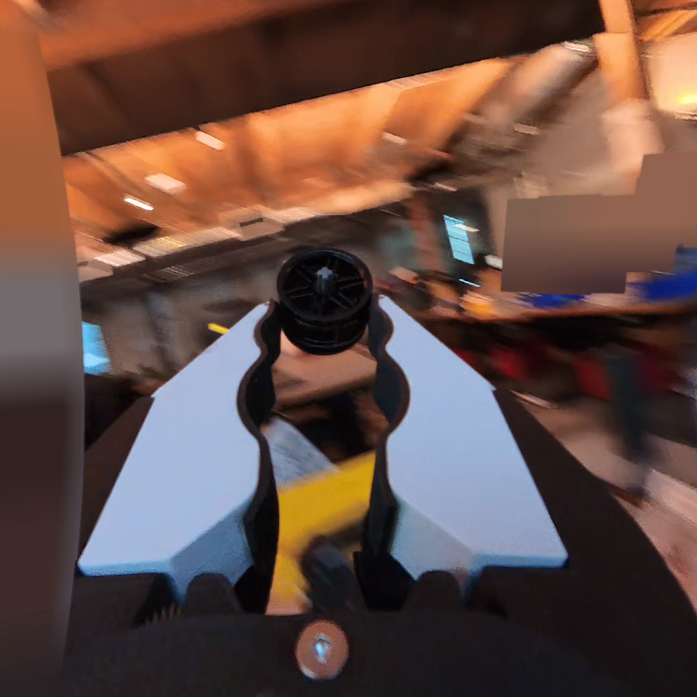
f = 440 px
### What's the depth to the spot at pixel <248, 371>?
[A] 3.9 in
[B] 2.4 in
[A]

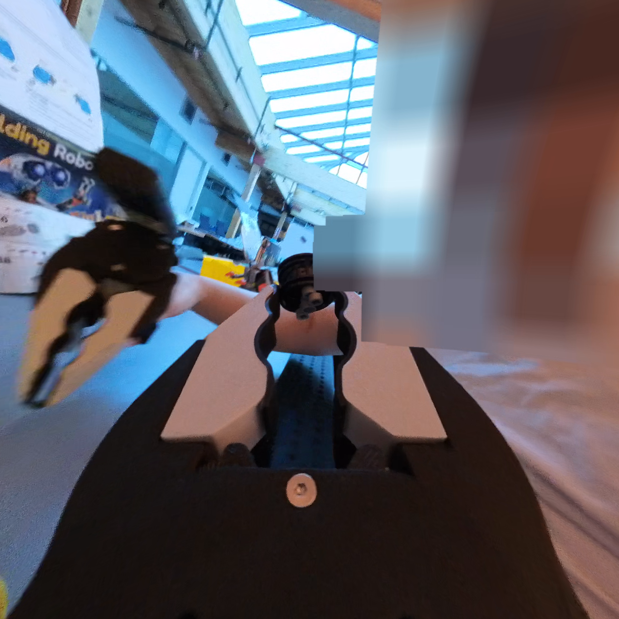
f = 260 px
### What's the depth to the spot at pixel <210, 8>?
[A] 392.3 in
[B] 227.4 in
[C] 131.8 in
[C]

